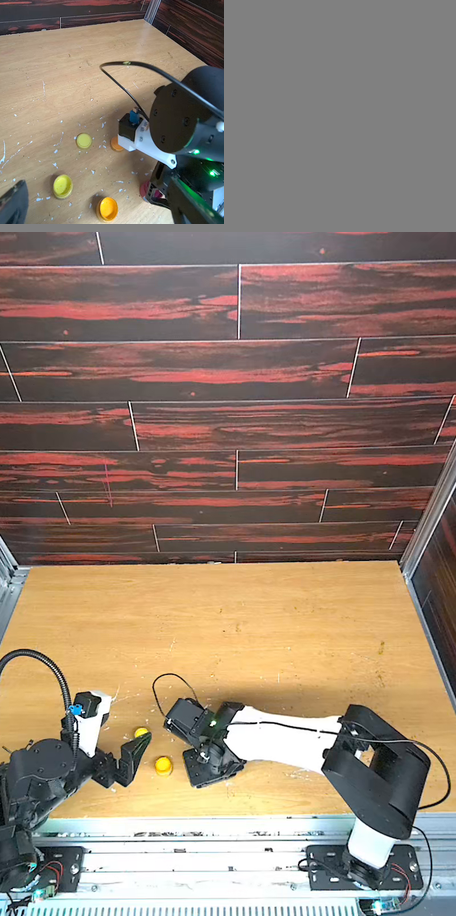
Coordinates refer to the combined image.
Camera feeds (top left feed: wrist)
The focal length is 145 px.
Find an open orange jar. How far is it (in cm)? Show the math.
Location: (106, 209)
Opposite edges: (96, 209), (118, 209)
Size in the image = 118 - 96 = 22 px
True size ~ 3.6 cm
Distance = focal length * true size / size in the image = 145 * 3.6 / 22 = 23.7 cm
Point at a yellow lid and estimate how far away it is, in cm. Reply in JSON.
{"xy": [84, 140], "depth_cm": 31.5}
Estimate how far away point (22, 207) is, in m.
0.090
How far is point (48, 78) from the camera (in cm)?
42.2
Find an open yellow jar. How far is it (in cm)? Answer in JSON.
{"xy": [62, 186], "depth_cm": 24.9}
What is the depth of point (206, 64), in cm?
61.0
